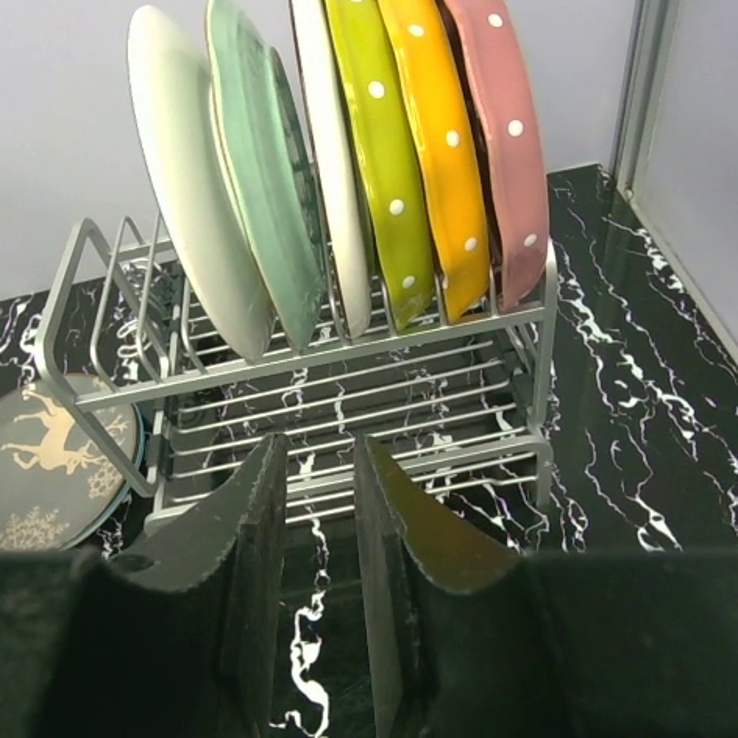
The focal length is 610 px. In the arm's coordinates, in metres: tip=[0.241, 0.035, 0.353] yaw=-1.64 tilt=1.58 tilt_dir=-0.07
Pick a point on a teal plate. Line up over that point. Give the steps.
Teal plate: pixel (259, 130)
Where the gripper would land: (445, 725)
Offset right in the image ~ -0.028 m
Offset up in the image ~ 0.175 m
Image right, in the arm's axes = (cos(yaw), sin(yaw)) = (cos(-1.64), sin(-1.64)) = (-0.069, -0.998)
Image up, in the arm's axes = (-sin(yaw), cos(yaw)) = (0.998, -0.069)
Move = offset right * image right + offset up * image up = -0.028 * (-0.069, -0.998) + 0.175 * (0.998, -0.069) = (0.177, 0.016) m
Goal = tip + move = (0.241, 0.035) + (0.177, 0.016) = (0.418, 0.051) m
Distance to move = sqrt(0.177**2 + 0.016**2) = 0.178 m
Lined up to begin with (within 0.02 m)? 0.178 >= 0.02, so no
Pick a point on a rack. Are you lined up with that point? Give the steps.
Rack: pixel (453, 395)
Where the gripper would land: (445, 725)
Offset right in the image ~ 0.043 m
Offset up in the image ~ 0.268 m
Image right, in the arm's axes = (cos(yaw), sin(yaw)) = (cos(-1.64), sin(-1.64)) = (-0.069, -0.998)
Image up, in the arm's axes = (-sin(yaw), cos(yaw)) = (0.998, -0.069)
Move = offset right * image right + offset up * image up = 0.043 * (-0.069, -0.998) + 0.268 * (0.998, -0.069) = (0.264, -0.061) m
Goal = tip + move = (0.241, 0.035) + (0.264, -0.061) = (0.505, -0.026) m
Distance to move = sqrt(0.264**2 + (-0.061)**2) = 0.271 m
Lined up (within 0.02 m)? 0.271 >= 0.02, so no
